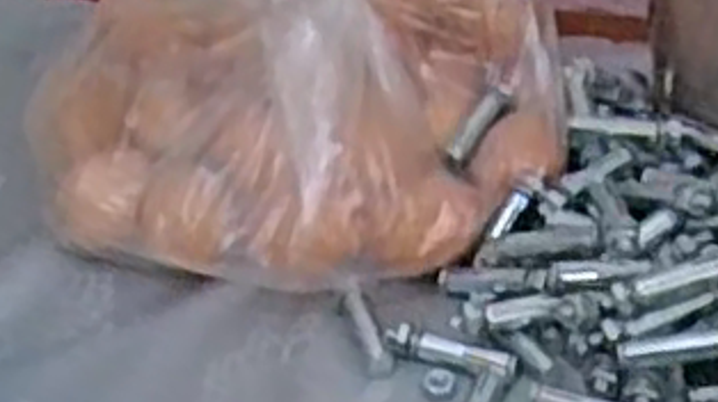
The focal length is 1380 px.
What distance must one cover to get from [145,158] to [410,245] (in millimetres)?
129

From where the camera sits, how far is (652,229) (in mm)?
572

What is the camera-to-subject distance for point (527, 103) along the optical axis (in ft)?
2.14

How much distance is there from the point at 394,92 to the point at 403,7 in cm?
6.7

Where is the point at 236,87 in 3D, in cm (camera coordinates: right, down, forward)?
(-5.4, -5.0, 60.5)

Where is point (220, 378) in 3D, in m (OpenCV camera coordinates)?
(-0.057, 0.073, 0.565)

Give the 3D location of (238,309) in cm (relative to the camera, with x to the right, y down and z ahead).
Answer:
(-5.2, 4.7, 59.8)

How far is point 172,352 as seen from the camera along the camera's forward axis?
1.902 ft

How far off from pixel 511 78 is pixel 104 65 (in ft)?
0.63

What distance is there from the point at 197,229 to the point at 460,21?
0.17 m

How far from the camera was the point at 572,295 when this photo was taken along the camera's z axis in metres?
0.56

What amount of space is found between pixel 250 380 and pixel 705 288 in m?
0.19

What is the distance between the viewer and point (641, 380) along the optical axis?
540 millimetres

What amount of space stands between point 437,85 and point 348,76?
0.298 ft

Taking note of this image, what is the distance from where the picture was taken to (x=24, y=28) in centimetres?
81.5

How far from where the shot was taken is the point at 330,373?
56.6cm

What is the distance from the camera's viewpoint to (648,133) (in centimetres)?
63.7

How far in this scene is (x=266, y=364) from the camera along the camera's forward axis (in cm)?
57.2
